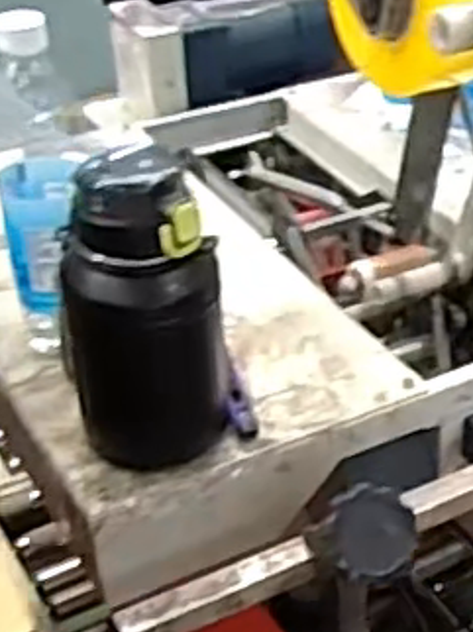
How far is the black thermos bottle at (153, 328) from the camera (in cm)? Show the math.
Opposite edges: (126, 148), (153, 470)
Physical span ≈ 20.8 cm
Span in the image = √((153 − 126)² + (470 − 148)²) = 323 px
Focal length ≈ 1130 px
Depth = focal length × physical span / span in the image = 1130 × 20.8 / 323 = 72.8 cm
